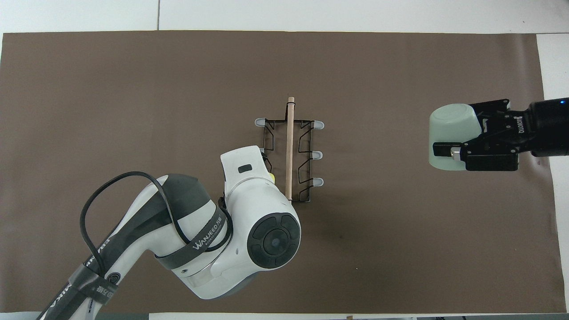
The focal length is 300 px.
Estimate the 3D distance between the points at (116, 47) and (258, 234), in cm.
82.2
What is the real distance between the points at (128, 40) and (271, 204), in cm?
79.9
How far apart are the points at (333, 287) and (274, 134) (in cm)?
44.8
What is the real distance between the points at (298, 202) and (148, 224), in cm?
53.7
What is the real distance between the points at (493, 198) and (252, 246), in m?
0.788
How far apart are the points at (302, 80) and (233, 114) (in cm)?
22.4
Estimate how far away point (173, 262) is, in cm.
37.1
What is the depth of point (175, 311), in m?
0.811
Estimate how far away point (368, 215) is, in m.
0.842
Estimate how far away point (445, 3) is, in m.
0.918
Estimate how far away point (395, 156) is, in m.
0.854
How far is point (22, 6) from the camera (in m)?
0.921
